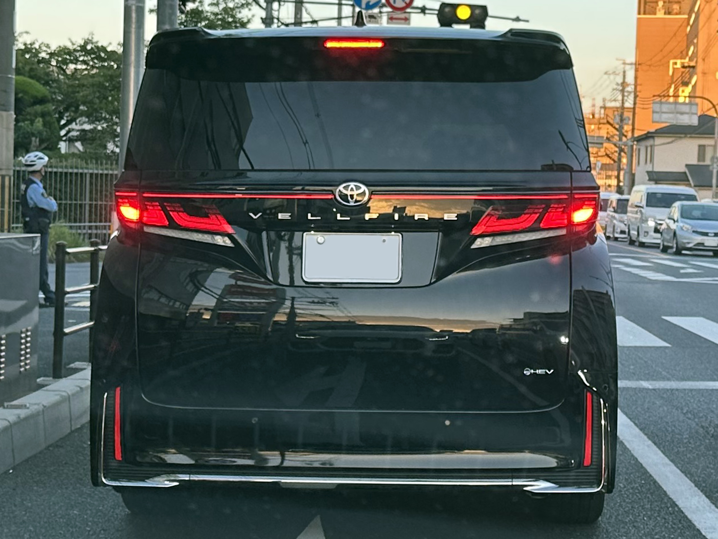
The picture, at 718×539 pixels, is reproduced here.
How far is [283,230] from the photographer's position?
11.7 ft

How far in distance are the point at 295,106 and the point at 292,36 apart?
0.26 m

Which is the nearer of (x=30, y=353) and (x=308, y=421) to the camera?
(x=308, y=421)

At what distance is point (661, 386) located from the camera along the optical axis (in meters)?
8.46

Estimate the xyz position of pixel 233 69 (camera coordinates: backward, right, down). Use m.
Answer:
(-3.71, -0.41, -0.65)

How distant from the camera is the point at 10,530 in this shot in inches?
178

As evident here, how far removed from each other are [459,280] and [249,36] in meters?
1.07

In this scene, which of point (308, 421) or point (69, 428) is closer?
point (308, 421)

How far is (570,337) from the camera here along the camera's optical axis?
3.58 metres

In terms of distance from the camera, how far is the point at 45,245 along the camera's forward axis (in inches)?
530

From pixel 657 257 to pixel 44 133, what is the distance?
25.3m

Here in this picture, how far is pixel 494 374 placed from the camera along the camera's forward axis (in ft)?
11.5

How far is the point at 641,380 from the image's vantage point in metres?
8.75

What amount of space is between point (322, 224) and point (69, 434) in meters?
3.45

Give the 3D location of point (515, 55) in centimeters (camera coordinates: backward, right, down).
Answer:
(-374, 51, -70)

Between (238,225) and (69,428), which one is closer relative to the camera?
(238,225)

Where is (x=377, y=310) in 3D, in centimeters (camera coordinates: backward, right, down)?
(-349, 6, 12)

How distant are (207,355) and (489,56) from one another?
1.32 metres

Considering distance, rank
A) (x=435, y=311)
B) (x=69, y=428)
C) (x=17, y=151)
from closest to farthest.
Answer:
(x=435, y=311), (x=69, y=428), (x=17, y=151)

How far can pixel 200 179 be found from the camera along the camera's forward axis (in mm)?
3621

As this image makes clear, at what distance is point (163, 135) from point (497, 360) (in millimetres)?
1296

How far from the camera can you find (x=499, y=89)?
3.66 m

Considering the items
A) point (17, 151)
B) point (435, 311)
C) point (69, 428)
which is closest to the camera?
point (435, 311)
